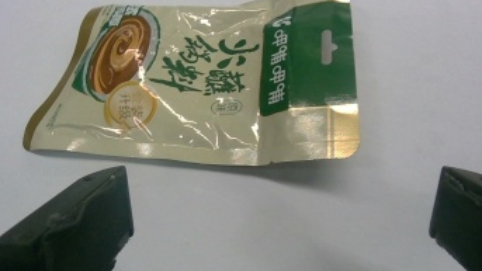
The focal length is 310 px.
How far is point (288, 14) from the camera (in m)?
0.182
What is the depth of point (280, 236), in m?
0.147
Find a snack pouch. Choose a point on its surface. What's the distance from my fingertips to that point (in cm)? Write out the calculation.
Where the fingertips would meet: at (277, 176), depth ~ 11.2 cm
Snack pouch: at (201, 89), depth ~ 17.5 cm
Forward = object depth - fingertip depth = 17.5 - 11.2 = 6.3 cm
Right of the fingertips ~ -3.9 cm
Down from the fingertips ~ -4.6 cm
Total distance = sqrt(forward**2 + right**2 + down**2) = sqrt(6.3**2 + (-3.9)**2 + (-4.6)**2) = 8.7 cm
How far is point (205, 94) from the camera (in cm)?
17.3
